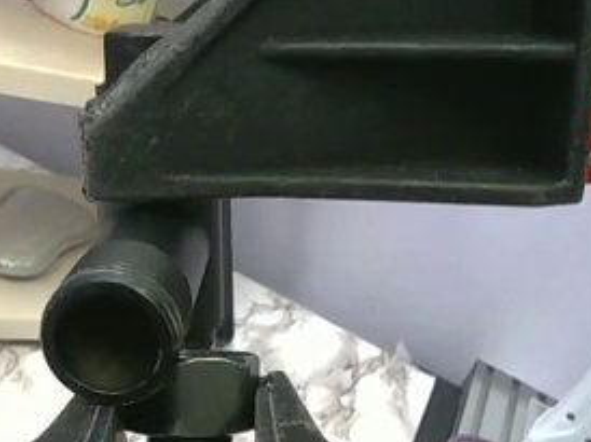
the surface at (87, 22) depth estimate: 65.0 cm
3D dist the surface at (85, 440) to the surface at (87, 22): 58.9 cm
the surface at (108, 93) vs the surface at (393, 236) nearer camera: the surface at (108, 93)
distance camera to the surface at (262, 139): 14.2 cm
the surface at (438, 123) depth value: 14.3 cm
